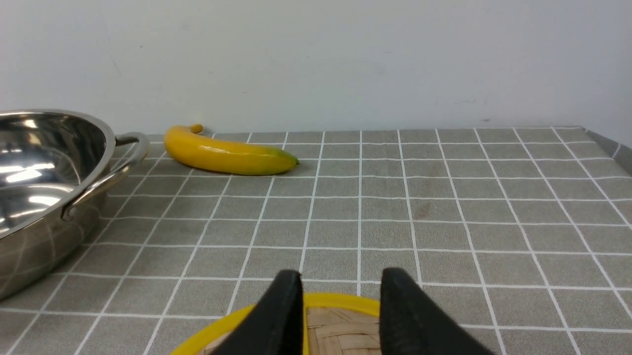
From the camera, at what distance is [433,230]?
1.318 ft

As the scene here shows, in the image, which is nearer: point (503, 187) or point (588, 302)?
point (588, 302)

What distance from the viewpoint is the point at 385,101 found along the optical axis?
0.565 m

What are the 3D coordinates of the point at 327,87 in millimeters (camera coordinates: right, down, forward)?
(2, -123, 557)

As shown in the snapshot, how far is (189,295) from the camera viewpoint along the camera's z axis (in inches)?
13.85

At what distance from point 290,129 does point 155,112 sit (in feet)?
0.584

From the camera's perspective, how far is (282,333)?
0.274 feet

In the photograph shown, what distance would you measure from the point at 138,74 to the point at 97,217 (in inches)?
8.89

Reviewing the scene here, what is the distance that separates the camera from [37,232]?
33.3 cm

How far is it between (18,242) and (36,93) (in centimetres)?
34.2

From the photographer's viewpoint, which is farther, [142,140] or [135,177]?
[135,177]

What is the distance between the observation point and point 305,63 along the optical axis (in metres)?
0.541

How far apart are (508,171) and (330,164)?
0.193 meters

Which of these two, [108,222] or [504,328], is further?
[108,222]

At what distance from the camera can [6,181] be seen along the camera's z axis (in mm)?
475

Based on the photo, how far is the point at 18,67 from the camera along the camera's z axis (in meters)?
0.564

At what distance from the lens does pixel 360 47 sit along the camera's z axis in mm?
526

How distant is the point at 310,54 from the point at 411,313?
483 mm

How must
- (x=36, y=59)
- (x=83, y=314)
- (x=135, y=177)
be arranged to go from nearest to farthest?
(x=83, y=314) → (x=135, y=177) → (x=36, y=59)

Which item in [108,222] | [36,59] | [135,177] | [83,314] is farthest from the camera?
[36,59]

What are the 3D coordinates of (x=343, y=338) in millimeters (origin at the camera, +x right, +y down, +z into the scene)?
(11, 97, 285)

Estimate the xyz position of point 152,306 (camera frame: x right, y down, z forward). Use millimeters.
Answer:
(-132, 93, 343)

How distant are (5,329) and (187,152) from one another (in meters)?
0.237
